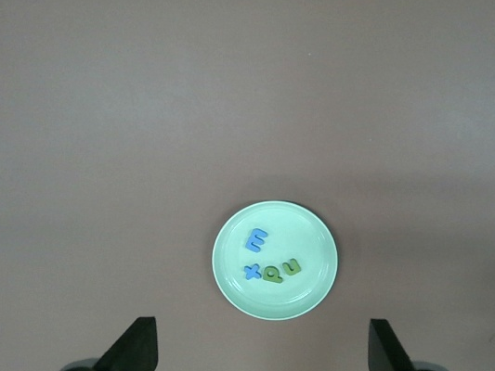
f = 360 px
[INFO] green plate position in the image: (301,232)
